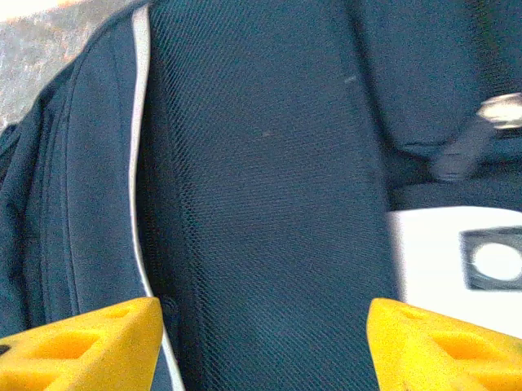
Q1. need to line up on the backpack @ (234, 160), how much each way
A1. 0.01 m to the left, then 0.02 m up

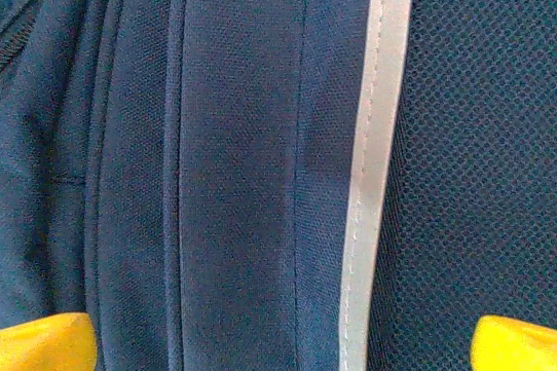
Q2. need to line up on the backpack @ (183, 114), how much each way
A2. 0.03 m to the left, then 0.04 m up

